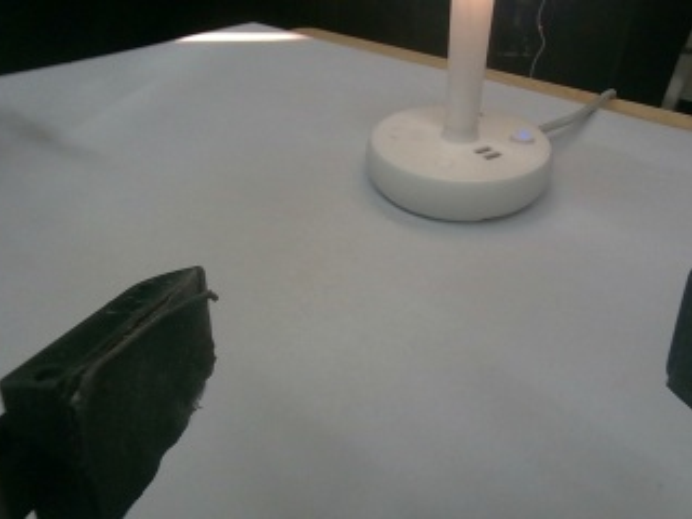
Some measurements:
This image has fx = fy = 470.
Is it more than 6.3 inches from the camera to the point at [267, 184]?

Yes

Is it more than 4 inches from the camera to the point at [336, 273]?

Yes

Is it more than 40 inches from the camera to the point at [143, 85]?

No

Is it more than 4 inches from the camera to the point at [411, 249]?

Yes

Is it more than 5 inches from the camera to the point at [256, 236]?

Yes

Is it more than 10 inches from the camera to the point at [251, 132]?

Yes

